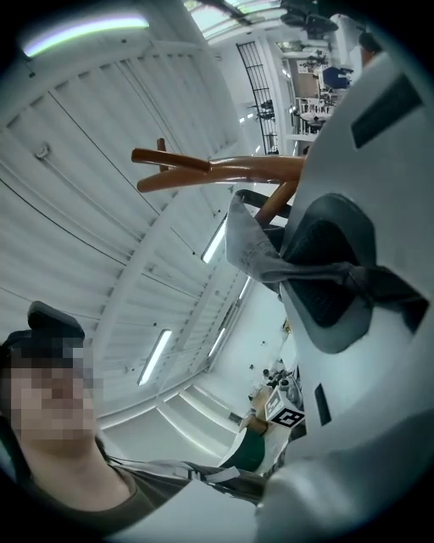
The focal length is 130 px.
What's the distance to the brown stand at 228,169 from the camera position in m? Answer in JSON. {"result_m": 0.13}
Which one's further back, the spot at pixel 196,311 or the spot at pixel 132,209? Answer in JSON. {"result": "spot at pixel 196,311"}
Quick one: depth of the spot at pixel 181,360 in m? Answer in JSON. {"result_m": 3.25}
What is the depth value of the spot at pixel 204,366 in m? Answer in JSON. {"result_m": 4.70}
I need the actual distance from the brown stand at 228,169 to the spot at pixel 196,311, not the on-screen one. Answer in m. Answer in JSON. {"result_m": 3.01}
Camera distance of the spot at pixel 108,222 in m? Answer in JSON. {"result_m": 1.00}
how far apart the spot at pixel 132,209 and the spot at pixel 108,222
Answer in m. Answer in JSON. {"result_m": 0.29}
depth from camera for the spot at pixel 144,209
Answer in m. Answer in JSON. {"result_m": 1.27}
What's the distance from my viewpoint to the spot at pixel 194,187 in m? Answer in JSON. {"result_m": 1.55}
